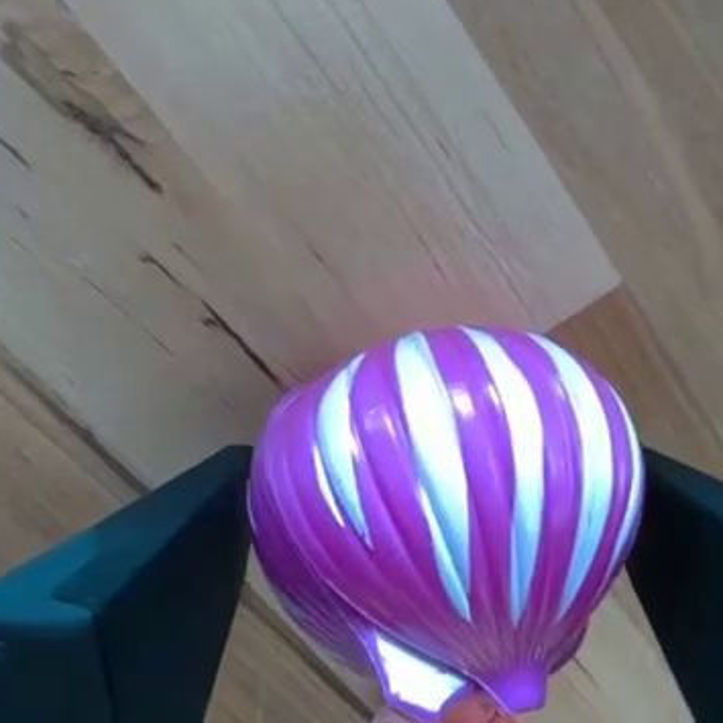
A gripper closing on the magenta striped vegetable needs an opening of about 4.6 cm.
